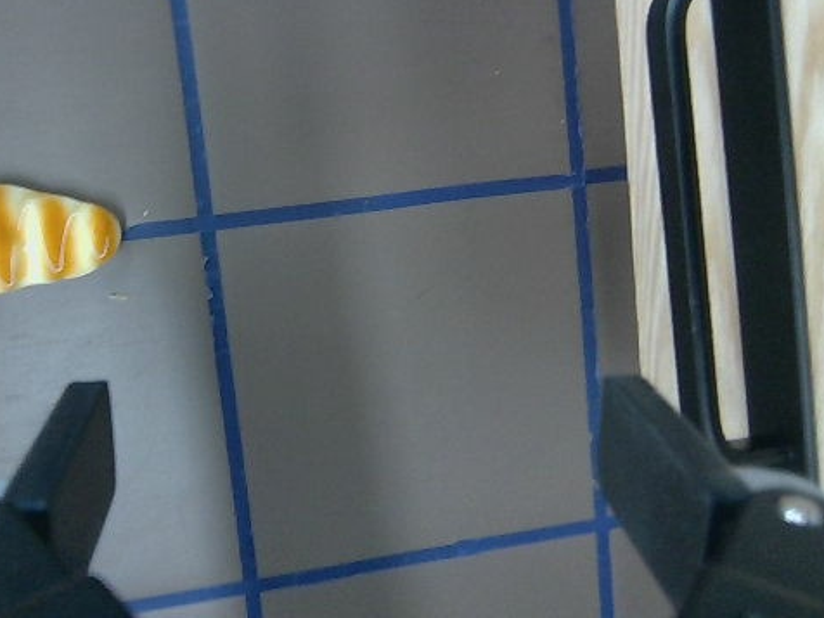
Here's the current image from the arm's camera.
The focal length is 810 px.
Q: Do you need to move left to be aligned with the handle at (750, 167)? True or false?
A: false
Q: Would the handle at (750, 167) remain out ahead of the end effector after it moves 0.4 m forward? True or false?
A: false
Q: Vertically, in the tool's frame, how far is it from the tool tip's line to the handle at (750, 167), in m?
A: 0.019 up
